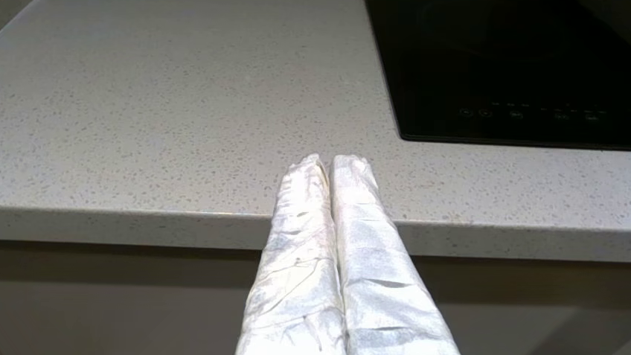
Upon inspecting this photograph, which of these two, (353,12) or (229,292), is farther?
(353,12)

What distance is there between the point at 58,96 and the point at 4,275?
0.19 meters

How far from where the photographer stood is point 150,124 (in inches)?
17.83

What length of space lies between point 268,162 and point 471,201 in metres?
0.17

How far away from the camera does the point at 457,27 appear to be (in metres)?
0.66

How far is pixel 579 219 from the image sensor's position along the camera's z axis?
403 mm

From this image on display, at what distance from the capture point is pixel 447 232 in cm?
39.1

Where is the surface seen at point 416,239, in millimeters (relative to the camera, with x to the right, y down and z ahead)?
(80, 50, 393)

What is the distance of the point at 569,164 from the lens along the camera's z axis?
0.46 metres

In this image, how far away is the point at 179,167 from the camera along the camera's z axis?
41.0cm

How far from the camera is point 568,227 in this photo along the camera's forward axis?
1.298 feet

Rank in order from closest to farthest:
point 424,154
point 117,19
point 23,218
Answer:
1. point 23,218
2. point 424,154
3. point 117,19

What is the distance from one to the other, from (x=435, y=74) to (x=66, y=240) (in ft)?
1.38

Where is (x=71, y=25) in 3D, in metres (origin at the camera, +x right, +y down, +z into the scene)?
(-0.311, -0.194, 0.602)

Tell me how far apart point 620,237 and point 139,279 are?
420 millimetres

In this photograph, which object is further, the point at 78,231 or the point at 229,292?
the point at 229,292

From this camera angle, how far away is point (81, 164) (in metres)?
0.40

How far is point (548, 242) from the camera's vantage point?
1.320ft

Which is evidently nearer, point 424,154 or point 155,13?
point 424,154

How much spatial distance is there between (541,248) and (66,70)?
0.50 m

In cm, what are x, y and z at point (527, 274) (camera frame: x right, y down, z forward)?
(20.2, 9.3, 47.2)

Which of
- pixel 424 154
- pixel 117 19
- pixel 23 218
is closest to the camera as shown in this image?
pixel 23 218

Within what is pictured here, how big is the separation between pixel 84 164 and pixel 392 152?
0.897 feet
